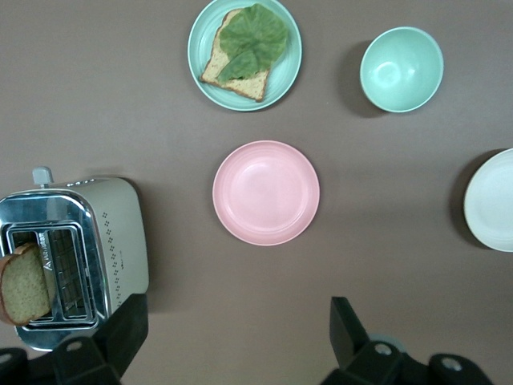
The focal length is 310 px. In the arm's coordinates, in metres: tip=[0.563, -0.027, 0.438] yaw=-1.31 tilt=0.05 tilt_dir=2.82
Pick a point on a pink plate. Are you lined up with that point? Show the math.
Pink plate: pixel (266, 194)
Going straight down, the gripper lands at: (260, 197)
Gap right in the image ≈ 0.012 m
Gap up in the image ≈ 0.007 m
Image right, in the arm's axes = (cos(yaw), sin(yaw)) = (cos(-1.31), sin(-1.31)) = (0.258, -0.966)
Image up, in the arm's axes = (-sin(yaw), cos(yaw)) = (0.966, 0.258)
Move = gap right · image right + gap up · image up = 0.012 · (0.258, -0.966) + 0.007 · (0.966, 0.258) = (0.010, -0.010) m
Goal = tip + move = (0.563, -0.027) + (0.010, -0.010) = (0.573, -0.037) m
Distance to move = √(0.010² + (-0.010)²) = 0.014 m
Lined up (within 0.02 m)? 0.014 < 0.02, so yes
